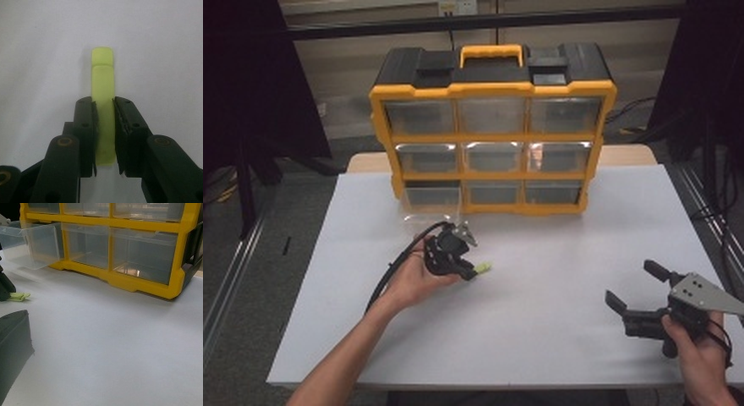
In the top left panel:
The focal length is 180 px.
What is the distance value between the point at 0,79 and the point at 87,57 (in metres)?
0.058

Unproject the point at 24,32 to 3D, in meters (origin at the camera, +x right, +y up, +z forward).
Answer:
(-0.052, 0.046, 0.119)

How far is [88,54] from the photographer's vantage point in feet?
0.399

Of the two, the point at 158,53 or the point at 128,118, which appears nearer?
the point at 128,118

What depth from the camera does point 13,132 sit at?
4.18 inches

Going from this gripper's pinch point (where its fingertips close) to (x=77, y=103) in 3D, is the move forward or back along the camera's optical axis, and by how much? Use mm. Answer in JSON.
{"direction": "back", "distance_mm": 21}

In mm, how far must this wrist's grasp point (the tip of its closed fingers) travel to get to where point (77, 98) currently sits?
18

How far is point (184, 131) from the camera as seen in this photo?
120mm

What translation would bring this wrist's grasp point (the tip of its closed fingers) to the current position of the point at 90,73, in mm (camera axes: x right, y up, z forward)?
(-7, 26, 3)

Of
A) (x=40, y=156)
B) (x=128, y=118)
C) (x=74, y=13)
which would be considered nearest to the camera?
(x=128, y=118)

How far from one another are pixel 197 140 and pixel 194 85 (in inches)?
1.38

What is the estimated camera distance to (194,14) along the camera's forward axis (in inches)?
5.41

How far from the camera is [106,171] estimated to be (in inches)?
4.27

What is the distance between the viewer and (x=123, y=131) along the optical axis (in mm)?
75

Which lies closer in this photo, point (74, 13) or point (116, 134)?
point (116, 134)

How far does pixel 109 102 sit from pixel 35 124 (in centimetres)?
4.9

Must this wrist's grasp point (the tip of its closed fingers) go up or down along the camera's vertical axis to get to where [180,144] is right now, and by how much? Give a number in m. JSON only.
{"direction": "down", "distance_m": 0.019}

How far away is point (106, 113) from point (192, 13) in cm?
10.5

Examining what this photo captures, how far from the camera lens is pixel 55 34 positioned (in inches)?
4.79

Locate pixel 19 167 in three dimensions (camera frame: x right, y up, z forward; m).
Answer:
(-0.048, -0.039, 0.103)

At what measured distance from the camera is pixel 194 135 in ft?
0.393

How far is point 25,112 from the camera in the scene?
0.109m

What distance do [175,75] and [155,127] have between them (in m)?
0.038

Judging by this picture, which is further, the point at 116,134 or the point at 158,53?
the point at 158,53

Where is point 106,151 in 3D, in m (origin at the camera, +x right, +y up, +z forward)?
(0.002, -0.024, 0.088)

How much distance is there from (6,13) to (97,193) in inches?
5.14

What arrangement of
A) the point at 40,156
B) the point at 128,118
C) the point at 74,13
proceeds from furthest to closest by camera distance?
the point at 74,13 > the point at 40,156 > the point at 128,118
